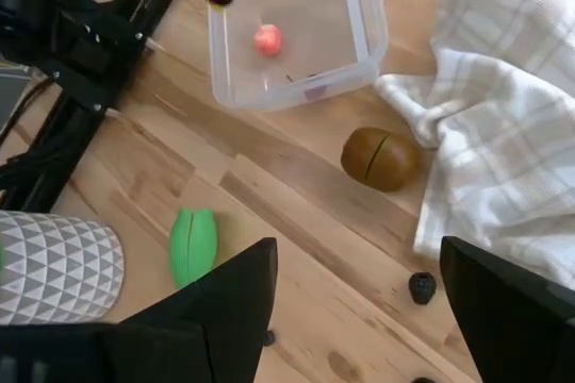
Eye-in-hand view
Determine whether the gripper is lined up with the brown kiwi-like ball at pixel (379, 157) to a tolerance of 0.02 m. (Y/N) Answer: N
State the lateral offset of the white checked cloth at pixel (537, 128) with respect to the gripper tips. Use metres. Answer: 0.146 right
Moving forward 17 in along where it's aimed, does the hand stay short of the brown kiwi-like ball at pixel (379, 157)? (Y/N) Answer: N
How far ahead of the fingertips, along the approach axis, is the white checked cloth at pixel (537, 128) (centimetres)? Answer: 16.6
